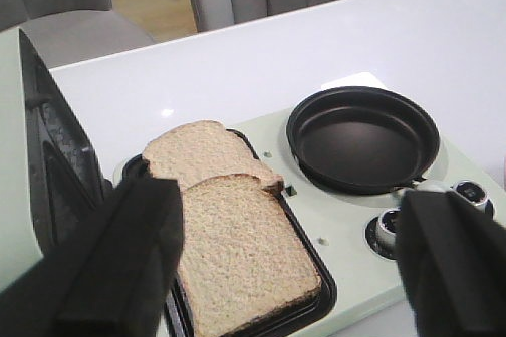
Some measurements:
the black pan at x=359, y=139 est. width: 16.2 centimetres
